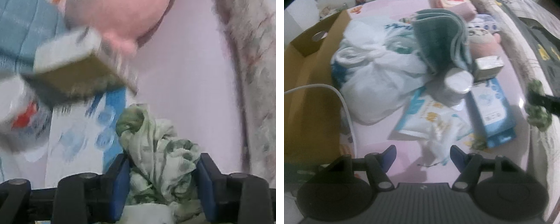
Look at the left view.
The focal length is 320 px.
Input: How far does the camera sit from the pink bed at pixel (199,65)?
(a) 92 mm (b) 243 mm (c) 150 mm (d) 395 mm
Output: (b) 243 mm
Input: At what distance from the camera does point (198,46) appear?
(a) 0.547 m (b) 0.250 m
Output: (b) 0.250 m
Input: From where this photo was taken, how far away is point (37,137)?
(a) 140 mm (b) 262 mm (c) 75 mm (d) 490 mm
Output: (b) 262 mm
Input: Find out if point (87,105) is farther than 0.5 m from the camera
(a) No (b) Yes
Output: (a) No
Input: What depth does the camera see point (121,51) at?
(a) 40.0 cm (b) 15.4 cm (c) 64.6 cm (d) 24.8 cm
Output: (d) 24.8 cm
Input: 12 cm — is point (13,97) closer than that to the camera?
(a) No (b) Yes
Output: (a) No
